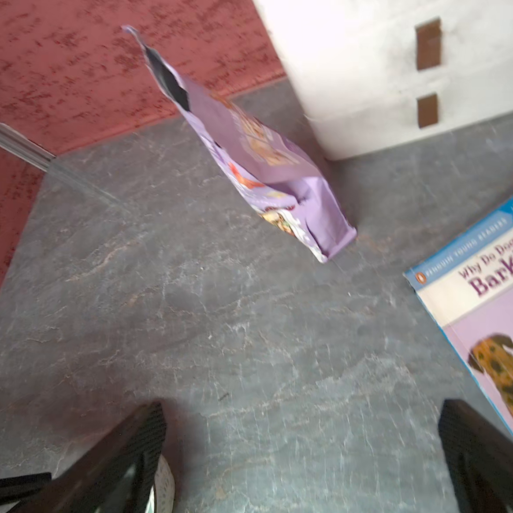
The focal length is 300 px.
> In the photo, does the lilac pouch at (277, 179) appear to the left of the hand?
yes
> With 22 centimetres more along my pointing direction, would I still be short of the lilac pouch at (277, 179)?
no
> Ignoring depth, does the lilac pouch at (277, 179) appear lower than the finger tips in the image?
no
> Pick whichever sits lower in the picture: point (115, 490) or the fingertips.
point (115, 490)
